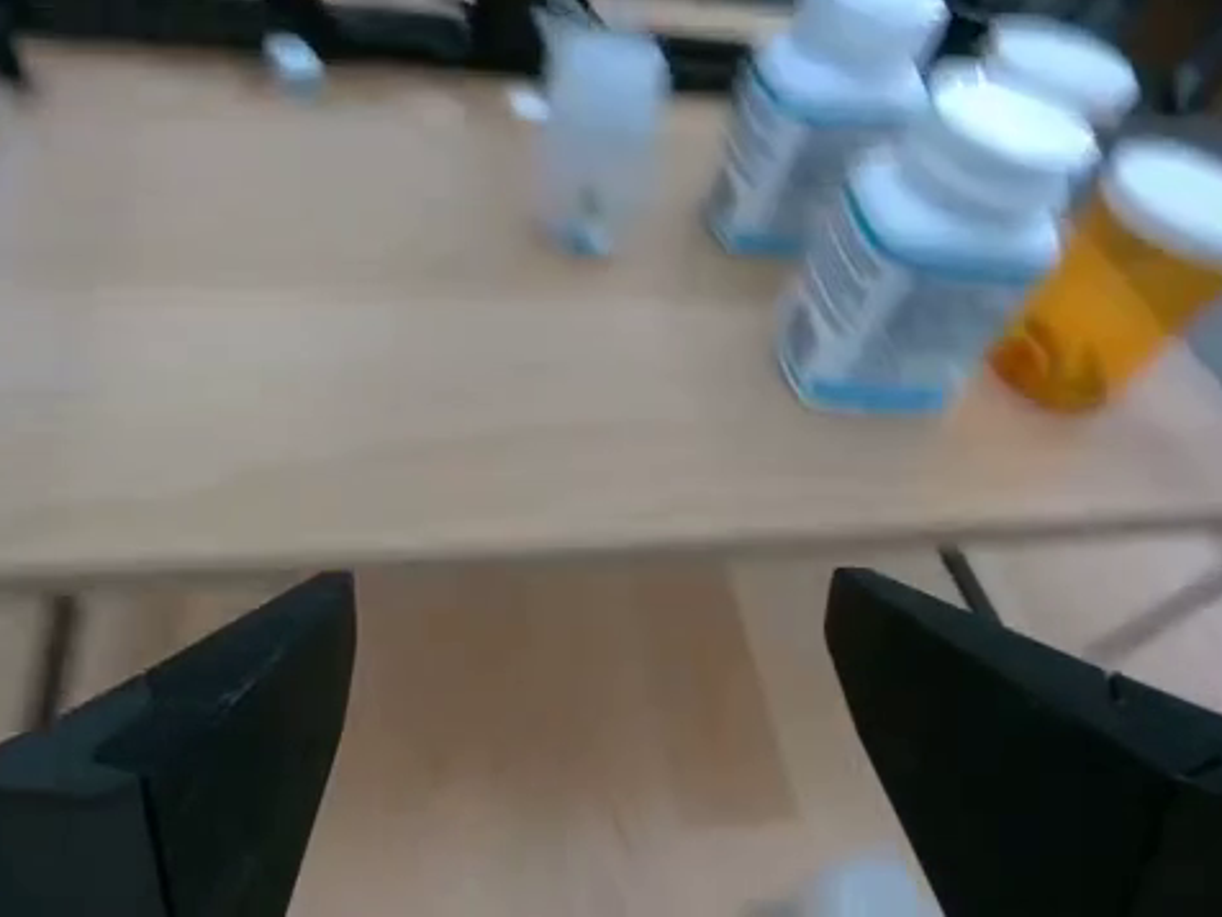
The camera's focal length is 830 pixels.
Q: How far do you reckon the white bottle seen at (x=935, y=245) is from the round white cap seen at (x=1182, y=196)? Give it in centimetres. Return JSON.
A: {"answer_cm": 7.4}
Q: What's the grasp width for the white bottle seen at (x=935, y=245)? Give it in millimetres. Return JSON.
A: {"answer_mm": 52}
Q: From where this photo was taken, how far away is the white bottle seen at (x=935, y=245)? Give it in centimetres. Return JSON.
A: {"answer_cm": 19.3}
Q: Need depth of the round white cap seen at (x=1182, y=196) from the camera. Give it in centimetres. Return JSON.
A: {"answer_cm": 20.8}
